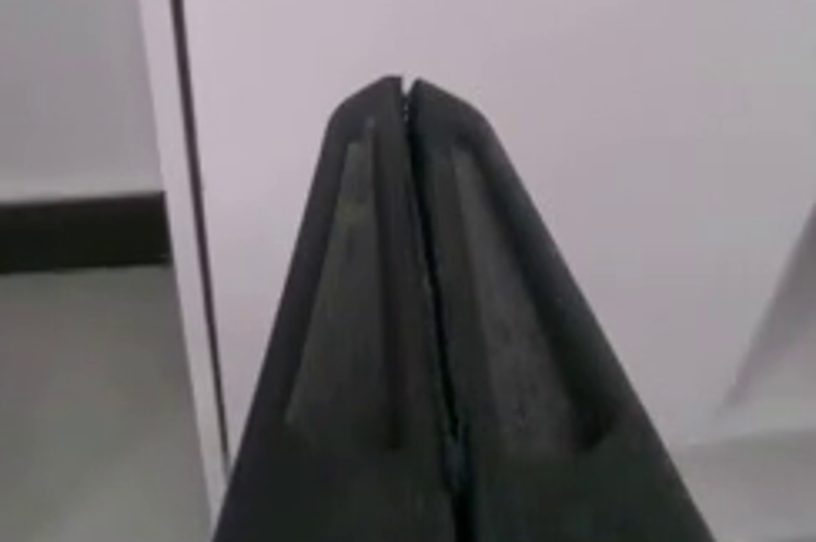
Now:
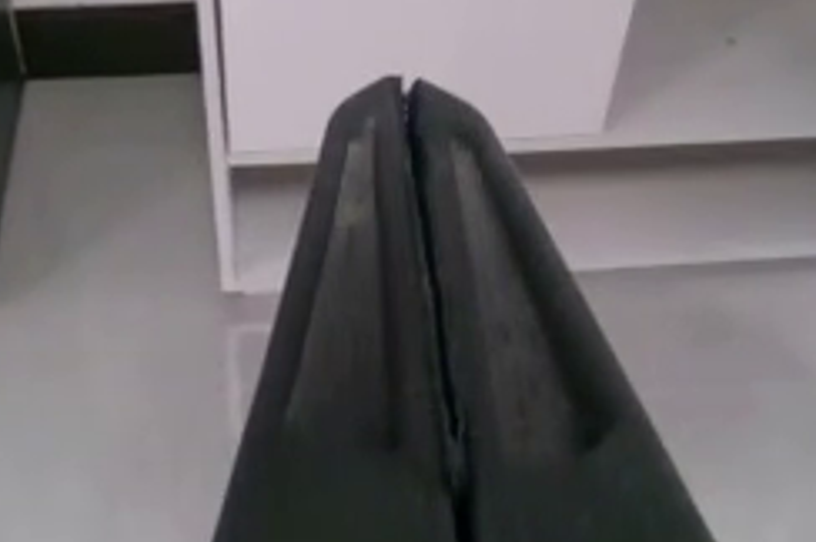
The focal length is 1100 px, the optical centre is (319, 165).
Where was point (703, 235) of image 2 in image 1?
out of view
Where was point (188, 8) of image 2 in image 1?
[162, 192]
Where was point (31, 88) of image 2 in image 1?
out of view
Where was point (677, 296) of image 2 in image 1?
out of view
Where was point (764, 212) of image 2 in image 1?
out of view
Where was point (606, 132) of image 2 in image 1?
[715, 423]
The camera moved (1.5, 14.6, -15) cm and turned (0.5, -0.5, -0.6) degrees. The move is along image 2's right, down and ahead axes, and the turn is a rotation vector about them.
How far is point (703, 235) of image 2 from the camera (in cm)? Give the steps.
In image 1: out of view, so can't triangulate
Estimated depth ≈ 72.0 cm
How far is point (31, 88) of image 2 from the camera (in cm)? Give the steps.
In image 1: out of view, so can't triangulate
Estimated depth ≈ 85.7 cm
